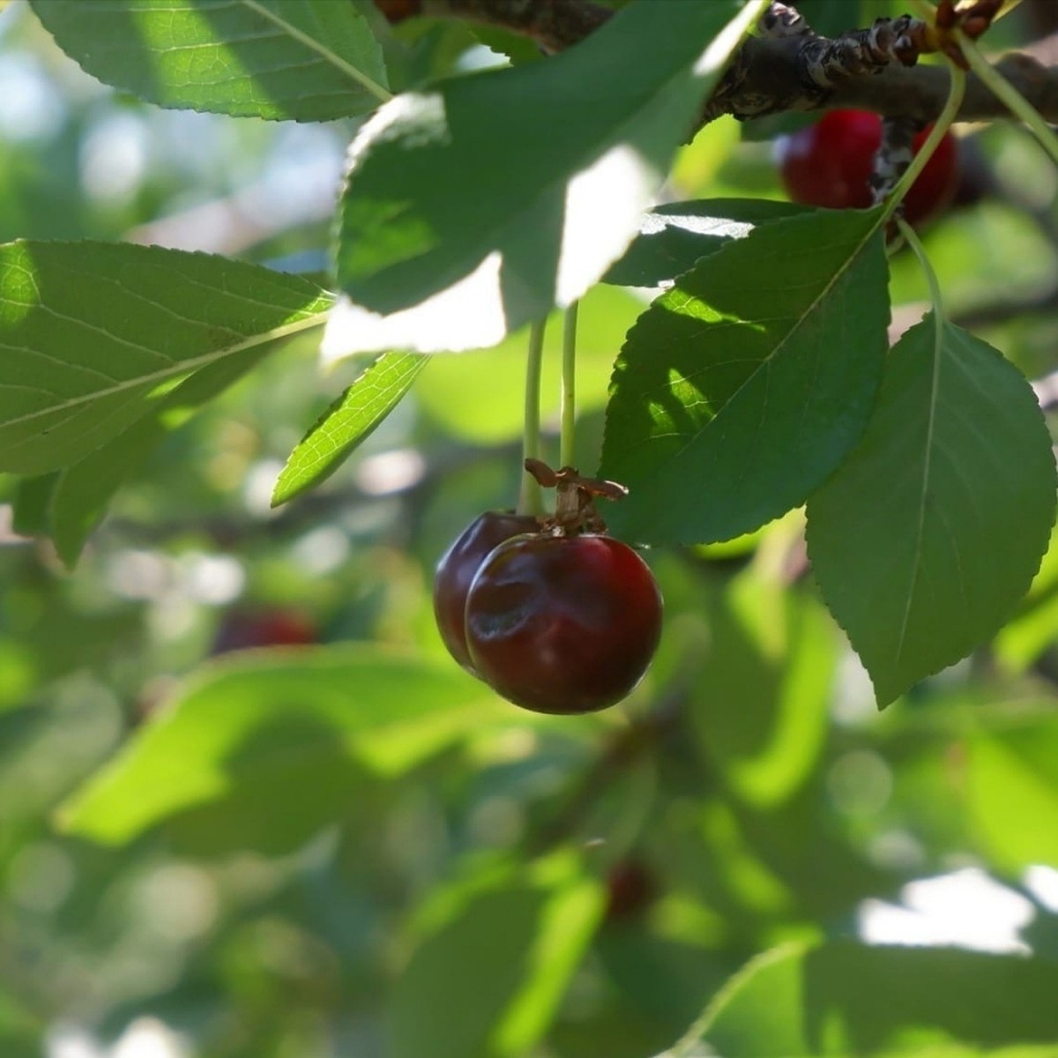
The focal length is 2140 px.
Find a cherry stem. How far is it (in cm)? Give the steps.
Position in the image: (532, 423)
Endpoints: (528, 512), (536, 322)
Size in pixels = √((536 - 528)² + (512 - 322)²) = 190 px
Physical size ≈ 1.8 cm
Distance = focal length · physical size / size in pixels = 2140 · 1.8 / 190 = 20.3 cm
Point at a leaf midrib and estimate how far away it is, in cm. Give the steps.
Position in the image: (921, 490)
Endpoints: (896, 661), (935, 309)
Size in pixels = √((935 - 896)² + (661 - 309)²) = 354 px
Physical size ≈ 3.2 cm
Distance = focal length · physical size / size in pixels = 2140 · 3.2 / 354 = 19.3 cm
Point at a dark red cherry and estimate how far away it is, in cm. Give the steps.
Position in the image: (562, 621)
Endpoints: (466, 629), (659, 613)
Size in pixels = √((659 - 466)² + (629 - 613)²) = 194 px
Physical size ≈ 1.7 cm
Distance = focal length · physical size / size in pixels = 2140 · 1.7 / 194 = 18.8 cm
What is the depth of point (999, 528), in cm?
18.8
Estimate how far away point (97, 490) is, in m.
0.217
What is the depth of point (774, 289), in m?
0.186
